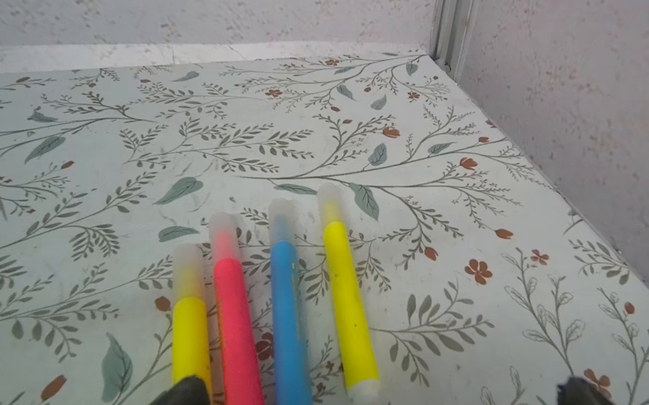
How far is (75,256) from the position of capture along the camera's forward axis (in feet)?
0.78

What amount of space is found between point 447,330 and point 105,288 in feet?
0.61

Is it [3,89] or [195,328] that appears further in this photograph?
[3,89]

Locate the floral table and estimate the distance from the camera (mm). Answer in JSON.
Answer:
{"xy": [37, 213], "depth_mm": 264}

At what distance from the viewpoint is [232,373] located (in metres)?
0.17

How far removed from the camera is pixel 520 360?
0.579ft

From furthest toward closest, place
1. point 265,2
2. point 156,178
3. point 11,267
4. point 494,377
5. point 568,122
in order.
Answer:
point 265,2 > point 568,122 > point 156,178 > point 11,267 > point 494,377

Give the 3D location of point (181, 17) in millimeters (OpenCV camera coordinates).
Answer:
(-154, -194, 433)

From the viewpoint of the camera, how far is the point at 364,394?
0.17m

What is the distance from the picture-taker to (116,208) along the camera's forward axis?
10.44 inches

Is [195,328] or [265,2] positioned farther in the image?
[265,2]

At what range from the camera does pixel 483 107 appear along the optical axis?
43.9 cm

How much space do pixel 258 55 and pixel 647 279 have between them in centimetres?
44.3

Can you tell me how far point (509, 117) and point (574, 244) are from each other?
212 mm

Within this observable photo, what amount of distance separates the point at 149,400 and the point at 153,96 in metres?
0.27

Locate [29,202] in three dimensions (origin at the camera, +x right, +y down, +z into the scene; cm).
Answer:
(-18.6, 0.0, 27.1)

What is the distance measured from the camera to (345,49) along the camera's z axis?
45.6cm

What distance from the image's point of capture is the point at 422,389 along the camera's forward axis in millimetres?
171

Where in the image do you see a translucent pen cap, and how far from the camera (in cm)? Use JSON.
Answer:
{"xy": [224, 235], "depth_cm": 23.2}
